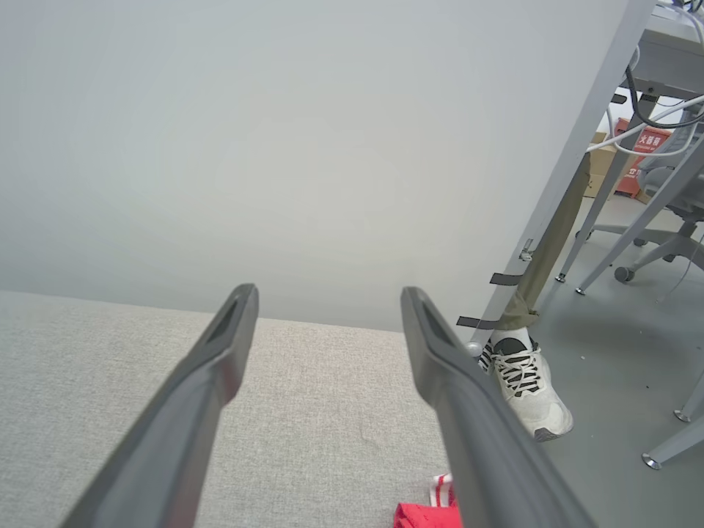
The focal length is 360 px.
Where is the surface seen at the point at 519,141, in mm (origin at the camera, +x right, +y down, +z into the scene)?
(210, -155, 474)

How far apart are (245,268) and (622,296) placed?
1.80 metres

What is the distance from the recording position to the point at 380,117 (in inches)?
17.75

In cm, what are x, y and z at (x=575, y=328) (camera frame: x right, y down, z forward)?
(84.2, 24.7, 144.0)

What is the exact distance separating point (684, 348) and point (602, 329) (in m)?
0.29

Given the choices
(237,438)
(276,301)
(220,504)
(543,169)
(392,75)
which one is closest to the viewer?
(220,504)

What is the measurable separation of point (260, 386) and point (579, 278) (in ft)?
6.09

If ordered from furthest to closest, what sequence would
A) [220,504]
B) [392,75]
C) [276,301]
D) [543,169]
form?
[276,301], [543,169], [392,75], [220,504]

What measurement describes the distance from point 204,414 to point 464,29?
0.47m

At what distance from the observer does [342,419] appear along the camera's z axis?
0.33 metres

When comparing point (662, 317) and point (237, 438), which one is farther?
point (662, 317)

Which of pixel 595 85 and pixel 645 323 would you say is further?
pixel 645 323

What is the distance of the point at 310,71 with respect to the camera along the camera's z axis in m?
0.42

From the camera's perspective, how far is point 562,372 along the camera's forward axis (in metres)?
1.22

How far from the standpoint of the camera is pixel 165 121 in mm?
429

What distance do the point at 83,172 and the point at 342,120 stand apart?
1.181 feet

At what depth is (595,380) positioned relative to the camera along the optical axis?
3.990 ft

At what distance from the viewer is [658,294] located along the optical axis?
1.78 m

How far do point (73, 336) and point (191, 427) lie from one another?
37.9 cm

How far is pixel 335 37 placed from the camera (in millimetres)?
403

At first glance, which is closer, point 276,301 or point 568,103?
point 568,103

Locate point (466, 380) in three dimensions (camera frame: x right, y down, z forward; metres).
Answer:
(0.023, 0.024, 0.076)

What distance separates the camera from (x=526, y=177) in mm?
500
